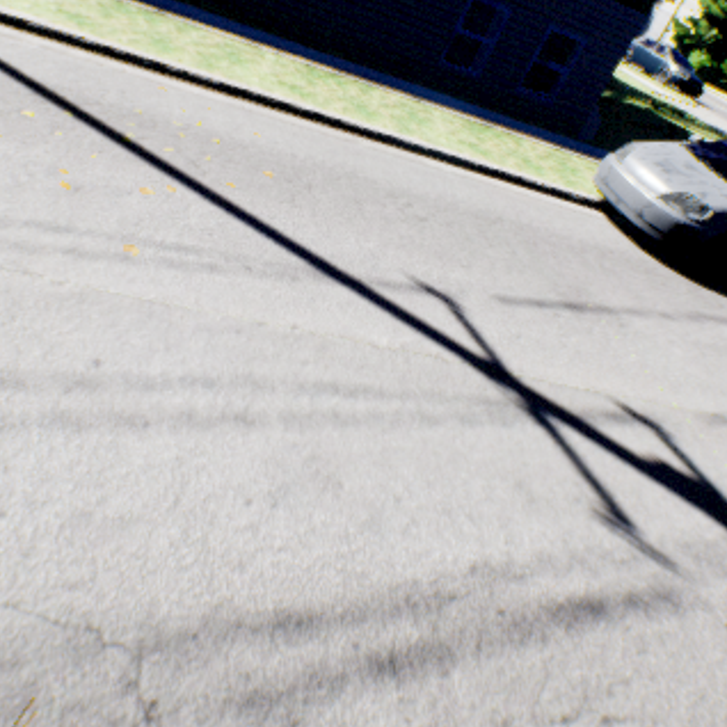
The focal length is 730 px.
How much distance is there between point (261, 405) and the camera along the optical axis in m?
3.98

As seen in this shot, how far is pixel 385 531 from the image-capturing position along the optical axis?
3688 millimetres

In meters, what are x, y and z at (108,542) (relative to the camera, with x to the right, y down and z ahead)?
(-1.01, 0.68, 2.98)

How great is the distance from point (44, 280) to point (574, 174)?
882cm

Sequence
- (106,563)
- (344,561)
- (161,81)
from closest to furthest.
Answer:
(106,563) < (344,561) < (161,81)

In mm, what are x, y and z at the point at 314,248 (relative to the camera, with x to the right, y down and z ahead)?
(-399, -928, 5696)

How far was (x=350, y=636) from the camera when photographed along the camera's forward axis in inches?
125

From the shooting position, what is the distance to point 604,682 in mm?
3586

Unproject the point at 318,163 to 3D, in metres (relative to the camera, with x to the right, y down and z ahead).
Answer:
(-0.47, -2.06, 7.25)

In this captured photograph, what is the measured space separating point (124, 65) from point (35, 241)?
3922 mm

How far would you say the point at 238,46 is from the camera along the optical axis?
9.19m

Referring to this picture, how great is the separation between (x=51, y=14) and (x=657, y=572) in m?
7.52

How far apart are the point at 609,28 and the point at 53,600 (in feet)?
53.7

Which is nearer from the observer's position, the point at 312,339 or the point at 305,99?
the point at 312,339

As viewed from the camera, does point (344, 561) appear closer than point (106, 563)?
No

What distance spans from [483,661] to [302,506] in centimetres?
98

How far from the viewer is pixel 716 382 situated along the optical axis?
6888 mm

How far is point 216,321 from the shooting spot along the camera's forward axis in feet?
14.4

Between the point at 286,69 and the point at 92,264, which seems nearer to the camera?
the point at 92,264

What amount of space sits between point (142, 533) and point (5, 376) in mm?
1024

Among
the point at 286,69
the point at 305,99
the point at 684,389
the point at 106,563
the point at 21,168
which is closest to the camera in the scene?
the point at 106,563

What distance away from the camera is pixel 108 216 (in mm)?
4797

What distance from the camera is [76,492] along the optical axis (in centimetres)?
308
